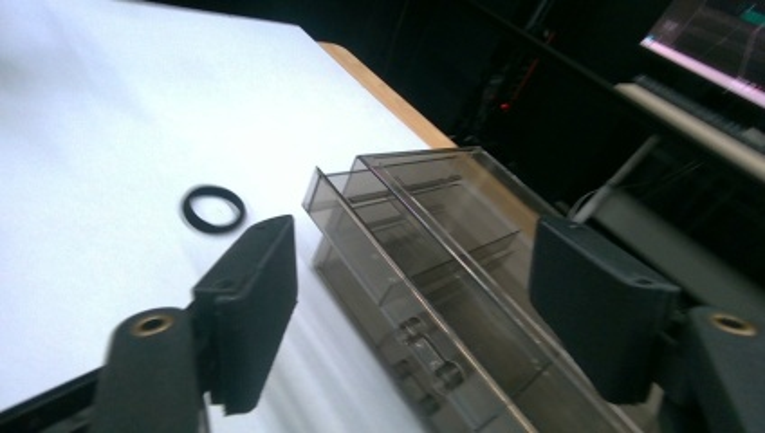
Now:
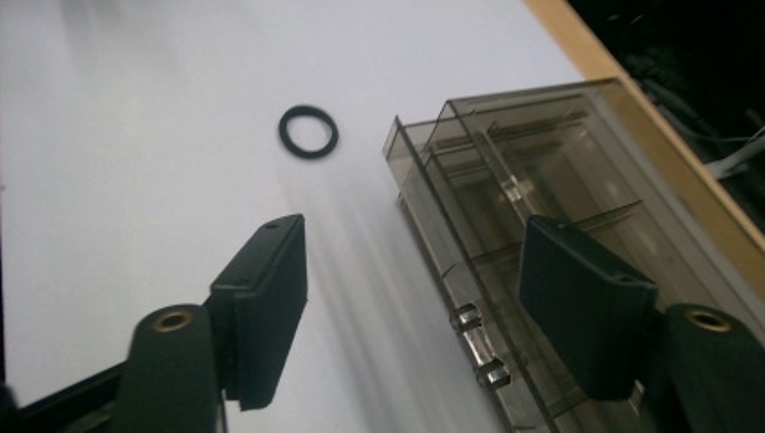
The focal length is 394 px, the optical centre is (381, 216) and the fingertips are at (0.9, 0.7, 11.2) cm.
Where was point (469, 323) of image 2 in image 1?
[416, 334]
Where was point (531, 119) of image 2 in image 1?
[423, 180]
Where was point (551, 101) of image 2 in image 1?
[437, 160]
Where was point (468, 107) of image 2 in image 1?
[375, 161]
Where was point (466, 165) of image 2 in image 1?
[382, 221]
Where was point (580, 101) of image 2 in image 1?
[457, 161]
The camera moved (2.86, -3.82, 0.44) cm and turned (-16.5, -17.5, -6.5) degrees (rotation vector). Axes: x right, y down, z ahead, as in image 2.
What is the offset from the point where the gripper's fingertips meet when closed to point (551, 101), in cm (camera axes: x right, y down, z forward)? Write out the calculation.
Same point in image 1: (437, 160)
Lens distortion: small
With the camera's turn undone = (437, 160) rotated by (16.5, 17.5, 6.5) degrees = (597, 38)
Parallax in y = 38 − 101 = -63 px
Pixels from centre = 38 − 216 = -178 px
Depth = (focal length × move down − pixels from centre × move ahead) / parallax = (394 × (-3.82) − (-178) × 0.44) / (-63) = (-1505.08 − (-78.32)) / (-63) = -1426.76 / (-63) = 22.6 cm
Right of the camera = (x − centre x) × depth / focal length = (551 − 381) × 22.6 / 394 = 9.8 cm
Down from the camera = (y − centre y) × depth / focal length = (101 − 216) × 22.6 / 394 = -6.6 cm
From the fingertips = (right, down, depth) − fingertips = (9.8, -6.6, 22.6) − (0.9, 0.7, 11.2) = (8.9, -7.3, 11.4) cm
Between the fingers? no
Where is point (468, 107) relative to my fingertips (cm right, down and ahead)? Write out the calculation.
Same point in image 1: (375, 161)
Lens distortion: small
With the camera's turn undone = (375, 161) rotated by (16.5, 17.5, 6.5) degrees = (519, 37)
Parallax in y = 37 − 107 = -70 px
Pixels from centre = 37 − 216 = -179 px
Depth = (focal length × move down − pixels from centre × move ahead) / parallax = (394 × (-3.82) − (-179) × 0.44) / (-70) = (-1505.08 − (-78.76)) / (-70) = -1426.32 / (-70) = 20.4 cm
Right of the camera = (x − centre x) × depth / focal length = (468 − 381) × 20.4 / 394 = 4.5 cm
Down from the camera = (y − centre y) × depth / focal length = (107 − 216) × 20.4 / 394 = -5.6 cm
From the fingertips = (right, down, depth) − fingertips = (4.5, -5.6, 20.4) − (0.9, 0.7, 11.2) = (3.6, -6.3, 9.2) cm
Between the fingers? no
